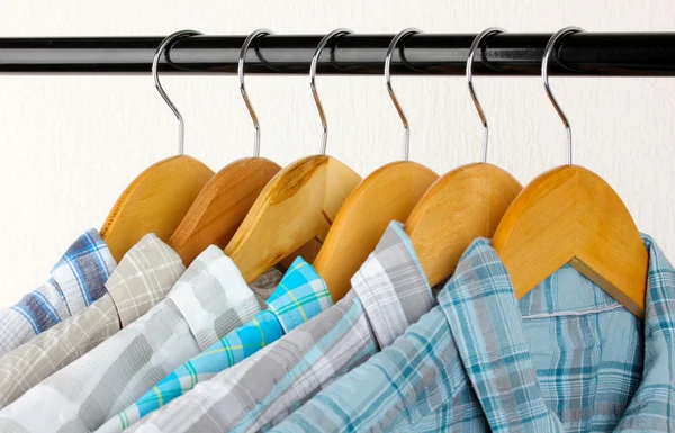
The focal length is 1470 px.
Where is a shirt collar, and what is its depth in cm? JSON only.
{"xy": [393, 286], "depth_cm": 97.9}
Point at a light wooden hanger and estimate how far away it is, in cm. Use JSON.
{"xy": [572, 227], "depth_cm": 103.0}
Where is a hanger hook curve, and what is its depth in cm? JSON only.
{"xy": [548, 87], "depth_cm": 101.3}
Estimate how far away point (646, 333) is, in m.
1.059
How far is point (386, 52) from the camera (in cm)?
104.9
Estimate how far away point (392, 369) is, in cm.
93.1
